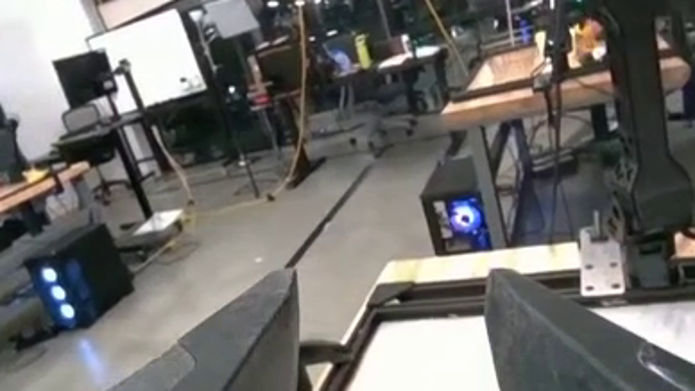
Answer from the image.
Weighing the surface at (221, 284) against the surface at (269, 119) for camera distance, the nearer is the surface at (221, 284).
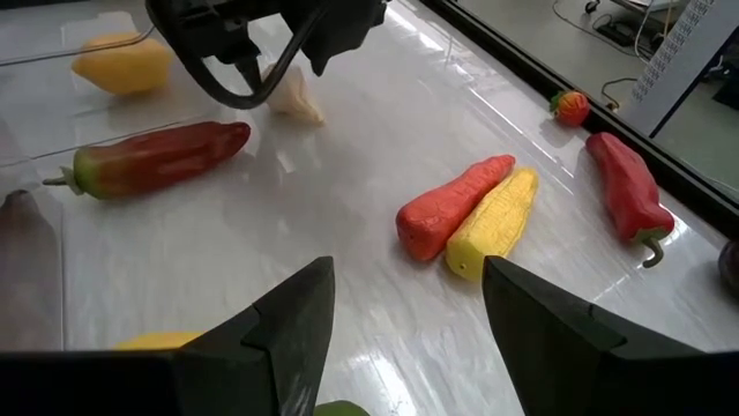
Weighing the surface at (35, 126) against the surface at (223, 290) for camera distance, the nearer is the surface at (223, 290).
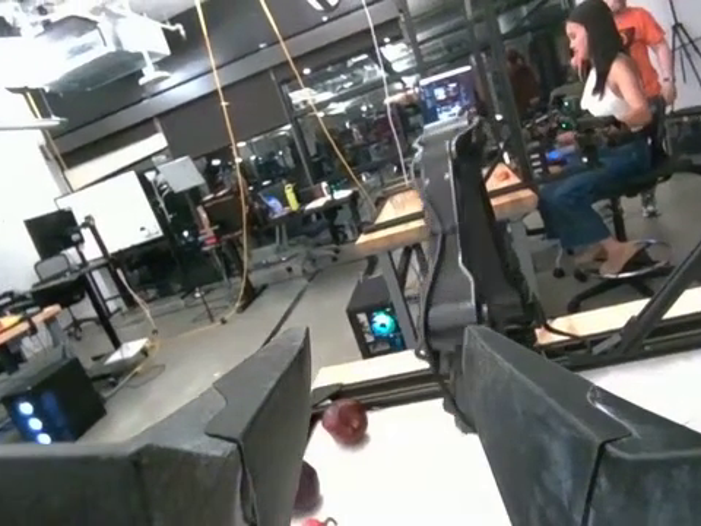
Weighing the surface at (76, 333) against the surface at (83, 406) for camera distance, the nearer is the surface at (83, 406).
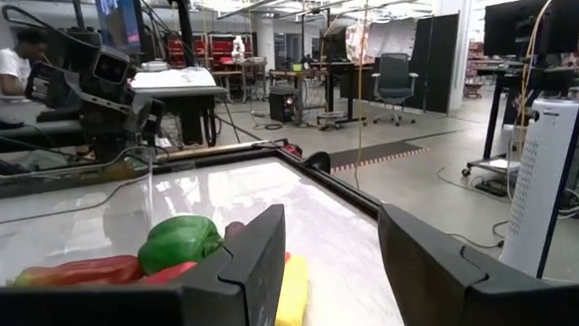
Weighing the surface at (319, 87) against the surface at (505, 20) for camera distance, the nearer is the surface at (505, 20).
